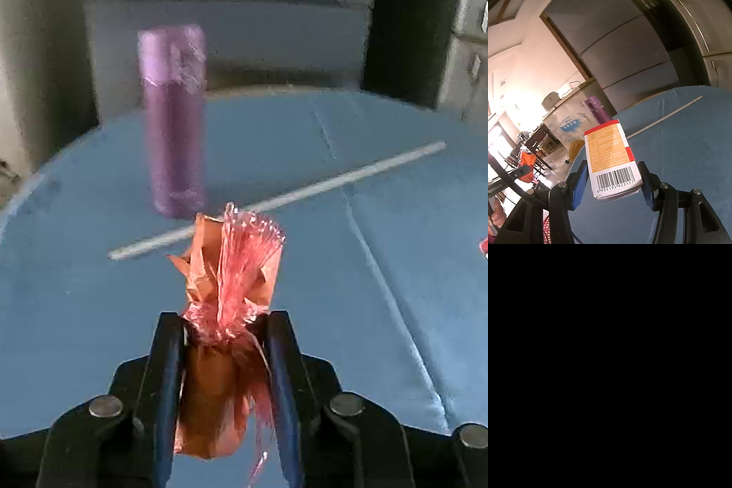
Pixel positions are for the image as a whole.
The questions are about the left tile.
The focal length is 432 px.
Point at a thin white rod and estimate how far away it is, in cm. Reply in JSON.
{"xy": [279, 199], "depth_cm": 53.6}
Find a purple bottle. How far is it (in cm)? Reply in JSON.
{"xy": [174, 122], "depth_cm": 43.4}
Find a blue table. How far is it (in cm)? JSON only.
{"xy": [430, 294], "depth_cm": 42.1}
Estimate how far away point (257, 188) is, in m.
0.56
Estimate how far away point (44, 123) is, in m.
1.10
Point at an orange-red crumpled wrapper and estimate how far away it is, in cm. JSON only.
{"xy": [220, 364], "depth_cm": 11.2}
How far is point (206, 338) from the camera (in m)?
0.12
